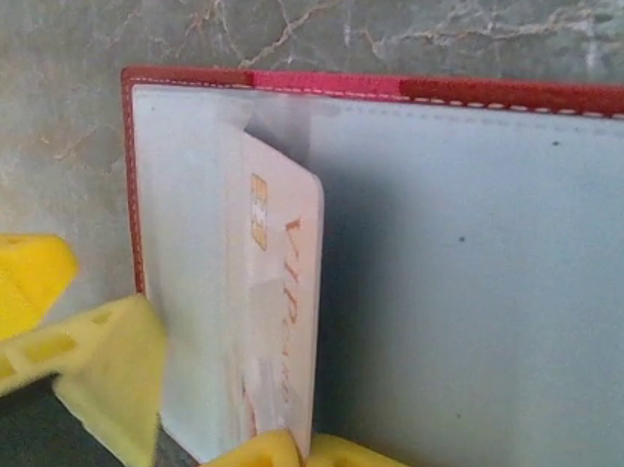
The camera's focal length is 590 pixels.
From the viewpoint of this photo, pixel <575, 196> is 6.8 centimeters away.
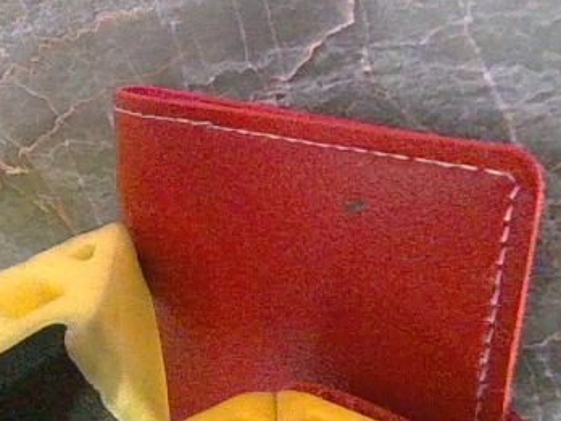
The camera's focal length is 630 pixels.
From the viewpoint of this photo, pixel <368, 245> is 9.0 centimeters away.
